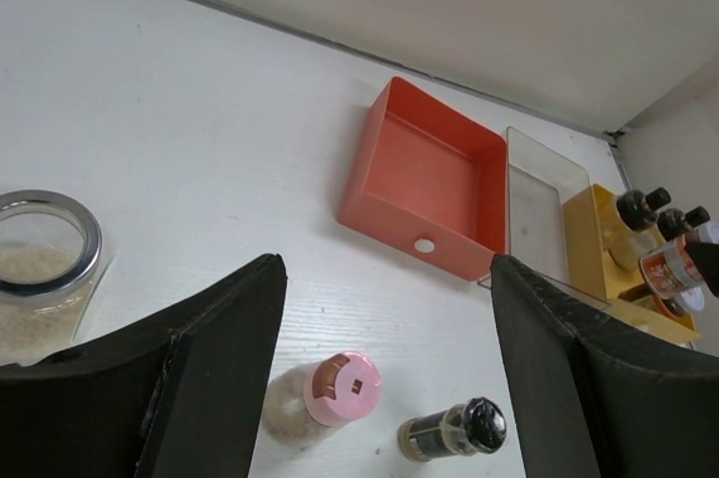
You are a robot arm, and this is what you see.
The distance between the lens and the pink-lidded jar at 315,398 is 33.7 centimeters.
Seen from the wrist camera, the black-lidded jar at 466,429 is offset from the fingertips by 5.2 centimeters to the right.
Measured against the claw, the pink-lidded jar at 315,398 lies left.
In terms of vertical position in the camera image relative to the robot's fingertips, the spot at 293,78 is further up.
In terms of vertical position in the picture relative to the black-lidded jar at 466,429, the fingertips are further up.
